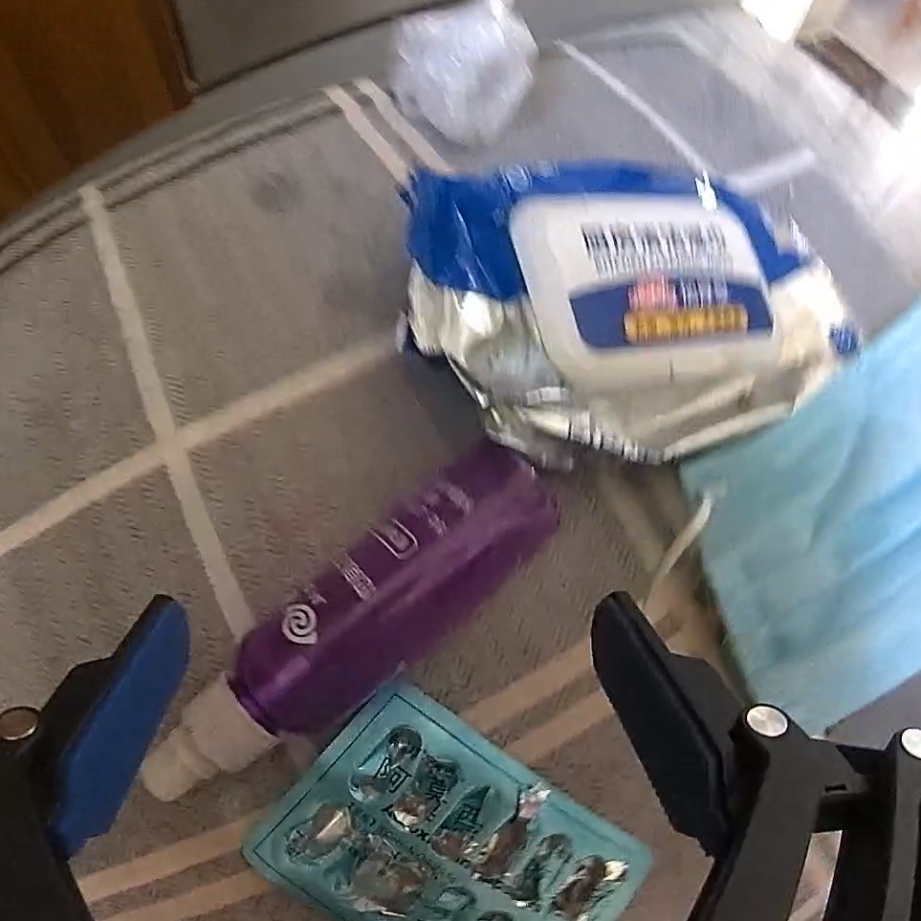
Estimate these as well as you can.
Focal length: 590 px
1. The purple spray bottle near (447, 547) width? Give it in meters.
approximately 0.030 meters
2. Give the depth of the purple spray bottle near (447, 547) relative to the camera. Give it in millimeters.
approximately 135 millimeters
